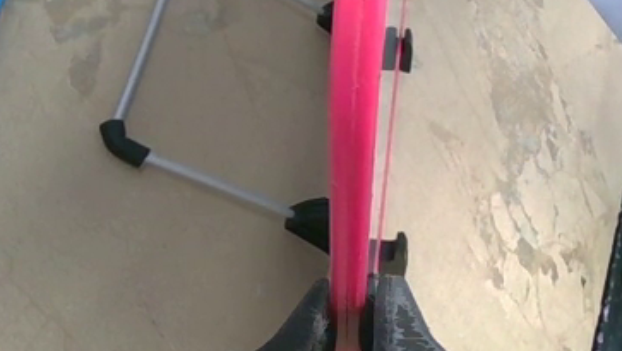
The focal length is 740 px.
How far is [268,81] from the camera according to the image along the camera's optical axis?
0.43 meters

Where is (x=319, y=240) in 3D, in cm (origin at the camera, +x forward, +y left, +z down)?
(40.0, -0.6, 3.5)

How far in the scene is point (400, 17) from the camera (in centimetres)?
54.3

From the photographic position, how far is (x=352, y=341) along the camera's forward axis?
0.11m

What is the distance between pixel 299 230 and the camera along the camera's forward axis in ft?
1.30

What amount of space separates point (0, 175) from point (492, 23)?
44.4cm

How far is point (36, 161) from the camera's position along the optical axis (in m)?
0.33

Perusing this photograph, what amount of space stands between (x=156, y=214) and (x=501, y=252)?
25.7 centimetres

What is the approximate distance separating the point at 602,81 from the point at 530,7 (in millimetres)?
114

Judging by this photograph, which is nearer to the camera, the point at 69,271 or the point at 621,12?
the point at 69,271

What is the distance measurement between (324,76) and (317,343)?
36.6 cm

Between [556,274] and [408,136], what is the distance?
16.1 centimetres

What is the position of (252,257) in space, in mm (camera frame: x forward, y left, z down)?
(376, 28, 41)

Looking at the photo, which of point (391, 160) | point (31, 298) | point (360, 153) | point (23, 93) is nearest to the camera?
point (360, 153)

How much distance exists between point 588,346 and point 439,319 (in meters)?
0.16

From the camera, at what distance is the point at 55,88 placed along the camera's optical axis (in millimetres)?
349

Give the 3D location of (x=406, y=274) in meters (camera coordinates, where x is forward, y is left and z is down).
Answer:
(0.438, -0.059, 0.059)

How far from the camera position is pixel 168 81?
0.39 m

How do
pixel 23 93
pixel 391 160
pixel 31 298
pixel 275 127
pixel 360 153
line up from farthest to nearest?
pixel 391 160
pixel 275 127
pixel 23 93
pixel 31 298
pixel 360 153

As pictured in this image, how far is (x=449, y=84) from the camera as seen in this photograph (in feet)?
1.81

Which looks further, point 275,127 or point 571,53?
point 571,53

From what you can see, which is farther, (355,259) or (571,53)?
(571,53)

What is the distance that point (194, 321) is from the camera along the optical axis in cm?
34.3
